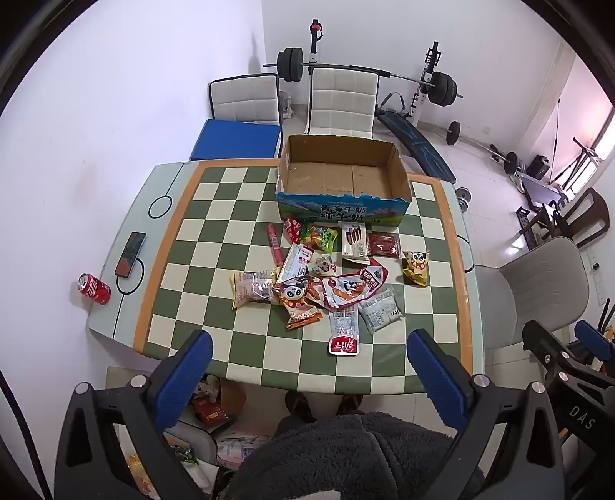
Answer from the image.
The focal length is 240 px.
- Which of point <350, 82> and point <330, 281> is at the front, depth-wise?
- Point <330, 281>.
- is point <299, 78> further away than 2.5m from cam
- No.
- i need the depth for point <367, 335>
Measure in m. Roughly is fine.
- Approx. 0.51m.
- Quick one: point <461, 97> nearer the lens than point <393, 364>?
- No.
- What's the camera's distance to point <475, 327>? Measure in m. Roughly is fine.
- Approx. 0.51m.
